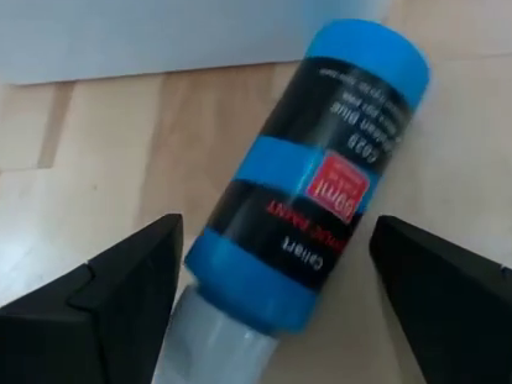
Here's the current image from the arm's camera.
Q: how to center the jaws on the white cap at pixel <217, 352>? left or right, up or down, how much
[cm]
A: left: 1.7 cm, then down: 1.7 cm
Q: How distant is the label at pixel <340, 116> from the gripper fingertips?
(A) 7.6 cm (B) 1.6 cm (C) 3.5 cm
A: C
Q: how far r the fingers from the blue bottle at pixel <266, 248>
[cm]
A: 1.9 cm
